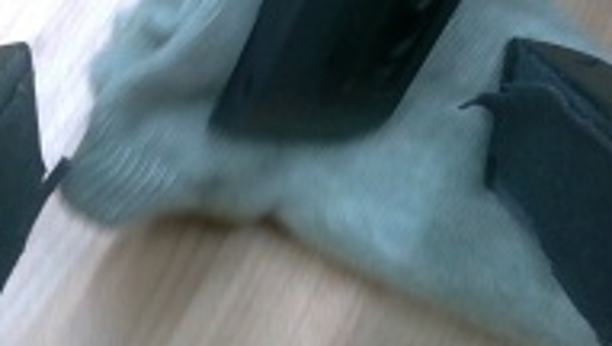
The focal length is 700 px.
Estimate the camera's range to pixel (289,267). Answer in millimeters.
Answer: Approximately 118mm.
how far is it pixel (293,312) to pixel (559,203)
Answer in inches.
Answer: 1.8in
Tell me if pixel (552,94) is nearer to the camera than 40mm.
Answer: no
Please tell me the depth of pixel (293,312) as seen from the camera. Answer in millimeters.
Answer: 116mm from the camera.
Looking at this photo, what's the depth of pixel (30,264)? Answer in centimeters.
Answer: The camera is 11.6cm from pixel (30,264).
